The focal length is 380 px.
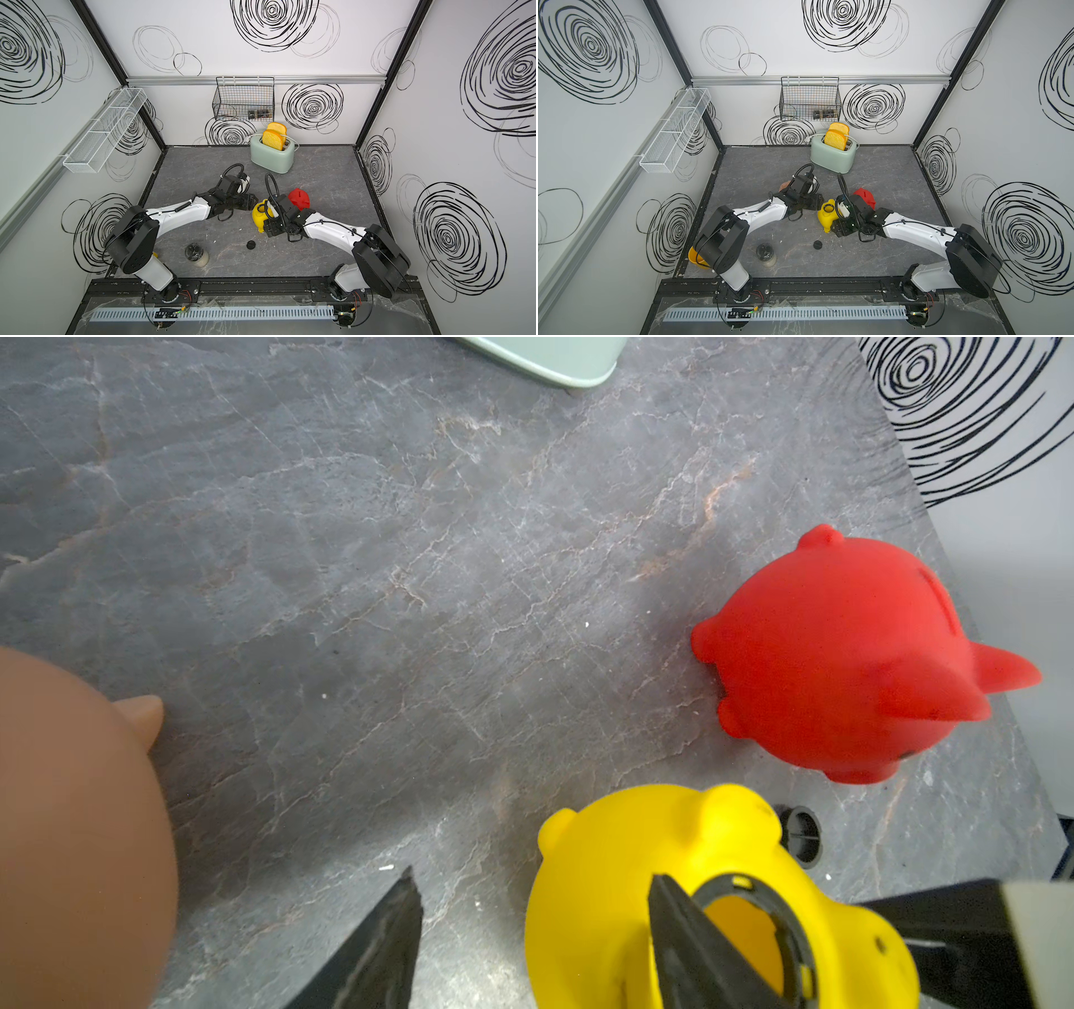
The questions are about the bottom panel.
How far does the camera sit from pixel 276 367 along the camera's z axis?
0.177 m

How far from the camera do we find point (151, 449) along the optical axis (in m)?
0.151

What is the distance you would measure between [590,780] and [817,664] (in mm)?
119

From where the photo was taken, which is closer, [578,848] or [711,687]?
[578,848]

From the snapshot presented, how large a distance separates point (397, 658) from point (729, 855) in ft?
0.484

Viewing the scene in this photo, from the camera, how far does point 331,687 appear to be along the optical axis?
16.0 centimetres

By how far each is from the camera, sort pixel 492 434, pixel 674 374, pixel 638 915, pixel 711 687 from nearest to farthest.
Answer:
pixel 638 915 → pixel 492 434 → pixel 711 687 → pixel 674 374

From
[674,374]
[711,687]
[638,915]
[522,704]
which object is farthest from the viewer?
[674,374]

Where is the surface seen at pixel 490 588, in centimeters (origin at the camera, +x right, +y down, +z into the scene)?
(-2.4, -4.1, 19.8)

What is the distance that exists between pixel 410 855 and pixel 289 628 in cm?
10.4

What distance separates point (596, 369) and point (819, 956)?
0.892ft

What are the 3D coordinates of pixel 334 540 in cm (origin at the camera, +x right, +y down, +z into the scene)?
(-9.3, -5.7, 17.2)

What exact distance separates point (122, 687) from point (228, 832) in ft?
0.202

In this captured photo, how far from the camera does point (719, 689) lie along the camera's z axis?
24.8cm

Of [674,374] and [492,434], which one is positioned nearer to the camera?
[492,434]

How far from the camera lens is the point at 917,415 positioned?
0.454m

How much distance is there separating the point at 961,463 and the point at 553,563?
54.3 cm

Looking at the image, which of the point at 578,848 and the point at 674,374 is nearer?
the point at 578,848

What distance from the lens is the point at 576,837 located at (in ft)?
0.441

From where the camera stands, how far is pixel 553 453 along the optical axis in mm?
233

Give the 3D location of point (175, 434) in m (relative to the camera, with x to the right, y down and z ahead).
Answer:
(-0.150, -0.093, 0.156)

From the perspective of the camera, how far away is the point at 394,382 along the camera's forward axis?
199 mm

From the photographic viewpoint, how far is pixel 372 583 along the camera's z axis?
0.575ft
